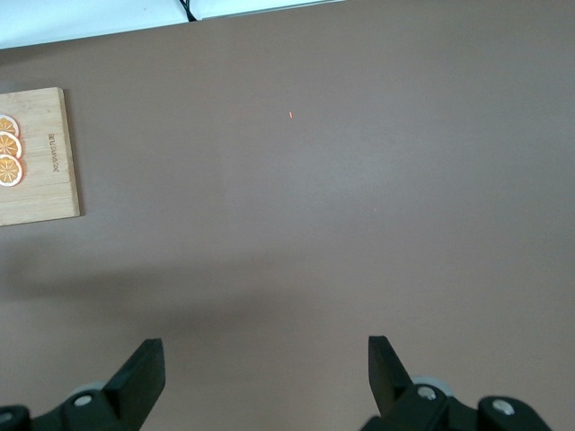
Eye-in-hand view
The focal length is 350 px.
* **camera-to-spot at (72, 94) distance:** 644 mm
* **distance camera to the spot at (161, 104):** 639 mm
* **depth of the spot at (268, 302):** 642 mm
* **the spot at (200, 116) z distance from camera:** 638 mm
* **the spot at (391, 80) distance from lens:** 625 mm
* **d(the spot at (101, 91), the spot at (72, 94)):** 55 mm
